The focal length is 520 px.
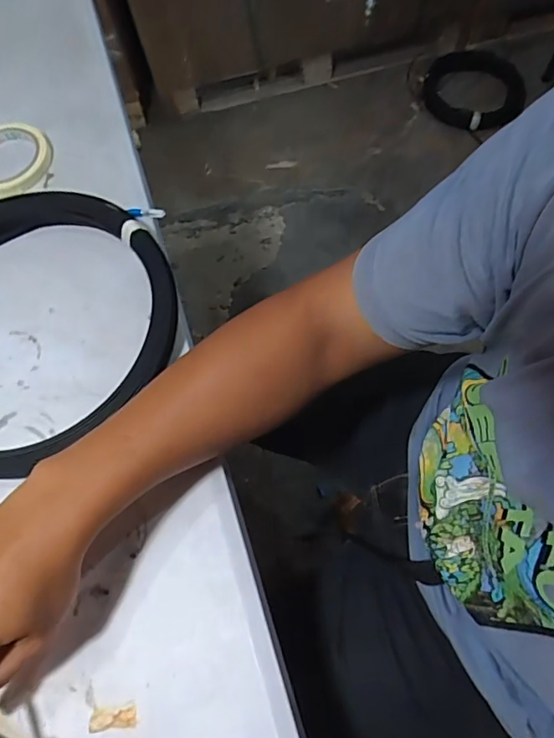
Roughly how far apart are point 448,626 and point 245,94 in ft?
5.188

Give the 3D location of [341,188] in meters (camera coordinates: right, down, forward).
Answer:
(0.179, -0.505, 1.446)

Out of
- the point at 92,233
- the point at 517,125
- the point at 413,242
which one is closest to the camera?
the point at 517,125

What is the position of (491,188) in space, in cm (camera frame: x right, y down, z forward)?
(12.0, -10.1, 29.0)

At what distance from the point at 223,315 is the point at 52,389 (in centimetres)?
86.5

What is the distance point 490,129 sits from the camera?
1.484 meters

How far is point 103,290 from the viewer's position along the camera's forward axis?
503 millimetres

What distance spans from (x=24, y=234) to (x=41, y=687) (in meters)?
0.421

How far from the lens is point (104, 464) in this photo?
341mm

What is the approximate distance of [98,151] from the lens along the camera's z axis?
58.8 centimetres

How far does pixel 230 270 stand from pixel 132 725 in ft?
3.608

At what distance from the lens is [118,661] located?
0.377m

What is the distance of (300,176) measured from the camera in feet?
4.801

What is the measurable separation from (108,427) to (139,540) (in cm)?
10.6

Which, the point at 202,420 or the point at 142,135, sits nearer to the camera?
the point at 202,420

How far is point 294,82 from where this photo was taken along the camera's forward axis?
1.583 metres

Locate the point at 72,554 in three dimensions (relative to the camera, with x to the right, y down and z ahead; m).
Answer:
(-0.129, 0.117, 0.327)

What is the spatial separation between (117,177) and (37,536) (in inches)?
16.54

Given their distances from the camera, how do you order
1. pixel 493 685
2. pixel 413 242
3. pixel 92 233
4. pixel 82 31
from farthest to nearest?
pixel 82 31 > pixel 92 233 > pixel 493 685 > pixel 413 242

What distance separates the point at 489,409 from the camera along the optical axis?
325 mm

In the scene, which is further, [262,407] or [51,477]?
[262,407]

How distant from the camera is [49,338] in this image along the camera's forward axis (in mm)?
493
